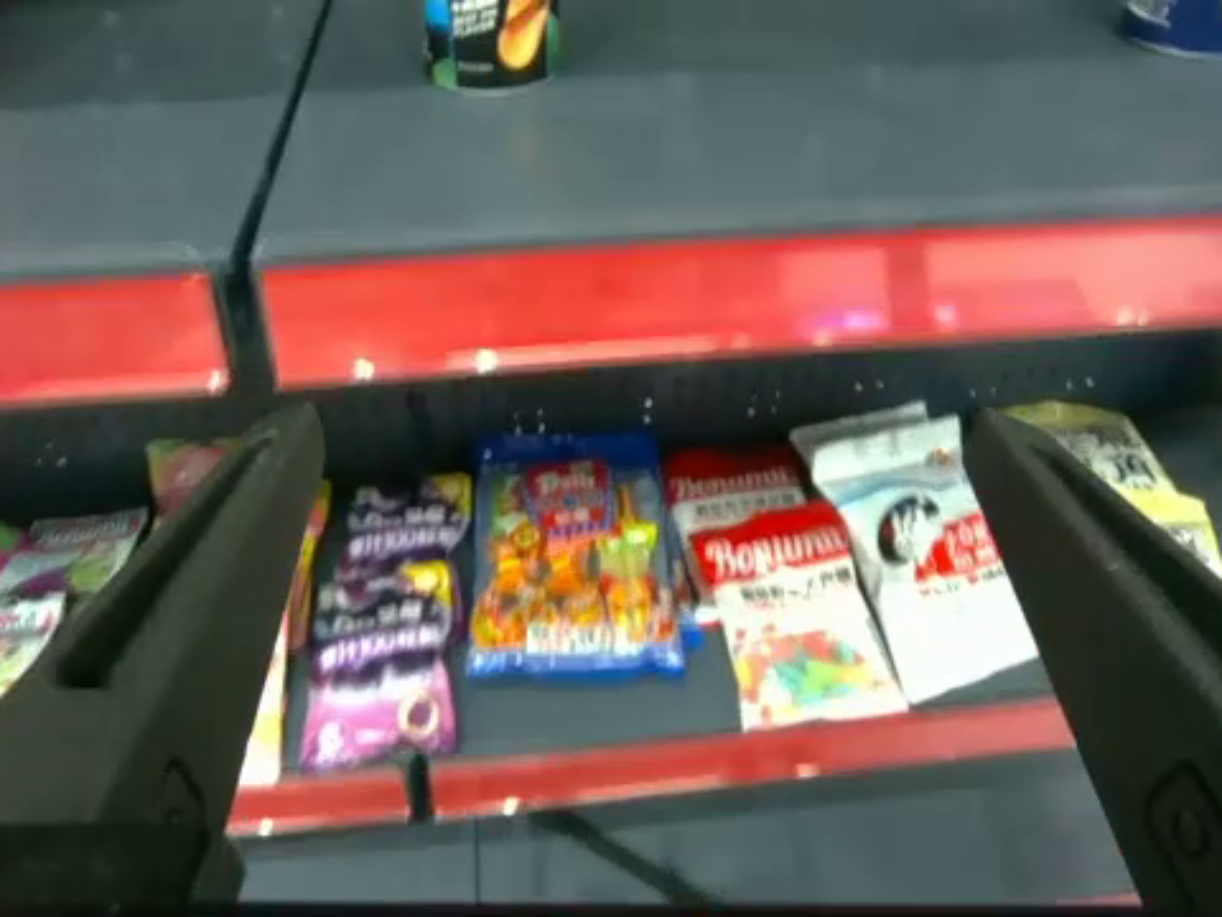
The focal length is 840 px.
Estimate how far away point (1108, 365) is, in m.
0.79
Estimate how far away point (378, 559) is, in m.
0.69
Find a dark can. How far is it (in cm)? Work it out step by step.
Location: (505, 39)
Opposite edges: (426, 44), (556, 44)
Size in the image = 556 - 426 = 130 px
Physical size ≈ 5.9 cm
Depth = focal length × physical size / size in the image = 840 × 5.9 / 130 = 38.1 cm
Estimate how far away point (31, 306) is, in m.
0.29
